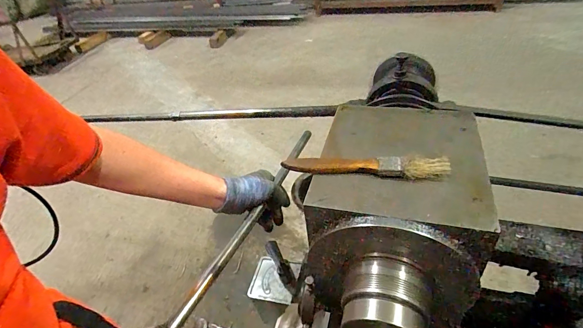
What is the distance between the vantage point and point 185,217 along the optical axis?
5.519 ft

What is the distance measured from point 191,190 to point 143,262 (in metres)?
1.280

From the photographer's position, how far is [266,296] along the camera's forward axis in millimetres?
598

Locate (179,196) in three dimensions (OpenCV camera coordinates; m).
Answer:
(-0.154, 0.044, 0.453)

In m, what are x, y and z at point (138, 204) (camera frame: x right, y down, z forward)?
(-0.847, 0.223, 1.817)

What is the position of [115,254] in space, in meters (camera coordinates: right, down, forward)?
(-0.839, 0.431, 1.572)

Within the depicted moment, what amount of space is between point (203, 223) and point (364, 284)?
4.838 ft

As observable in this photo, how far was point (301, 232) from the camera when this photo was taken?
1552 millimetres

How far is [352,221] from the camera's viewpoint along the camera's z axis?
27.0 centimetres

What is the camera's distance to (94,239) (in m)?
1.648

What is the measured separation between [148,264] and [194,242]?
0.712 ft

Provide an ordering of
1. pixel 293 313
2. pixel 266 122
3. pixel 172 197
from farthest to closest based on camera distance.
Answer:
pixel 266 122 > pixel 293 313 > pixel 172 197

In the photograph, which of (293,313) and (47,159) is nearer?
(47,159)

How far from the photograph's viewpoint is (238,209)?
19.12 inches

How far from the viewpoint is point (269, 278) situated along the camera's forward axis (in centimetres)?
62.8

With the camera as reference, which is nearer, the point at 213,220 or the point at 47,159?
the point at 47,159

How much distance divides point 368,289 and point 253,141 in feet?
6.523

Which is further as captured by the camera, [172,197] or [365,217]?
[172,197]

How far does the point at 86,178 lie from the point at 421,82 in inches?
18.40

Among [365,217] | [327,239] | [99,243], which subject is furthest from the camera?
[99,243]

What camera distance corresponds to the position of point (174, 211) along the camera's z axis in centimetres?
172.2

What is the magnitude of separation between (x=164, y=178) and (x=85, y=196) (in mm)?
1776

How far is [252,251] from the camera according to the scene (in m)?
1.463
